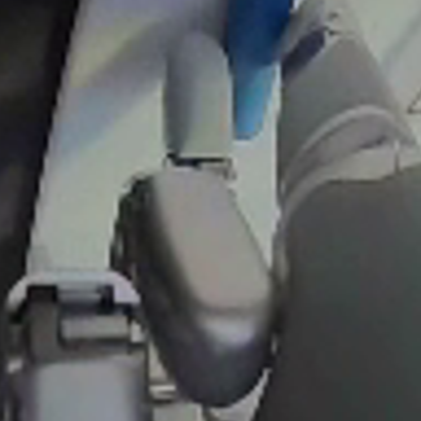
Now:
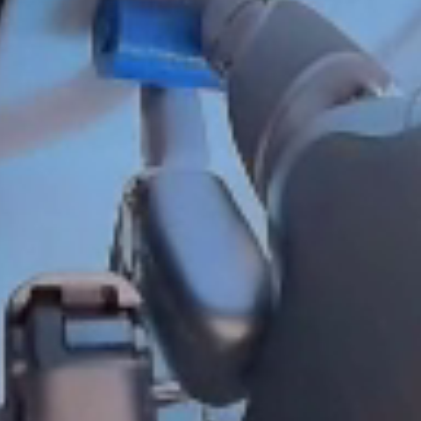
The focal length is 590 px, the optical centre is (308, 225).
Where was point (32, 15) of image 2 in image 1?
[85, 95]
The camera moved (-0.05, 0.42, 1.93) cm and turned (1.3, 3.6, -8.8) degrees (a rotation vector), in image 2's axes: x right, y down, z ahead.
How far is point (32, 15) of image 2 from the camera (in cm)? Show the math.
Match in image 1: (85, 95)
Lens distortion: too large to triangulate
Depth ≈ 10.9 cm
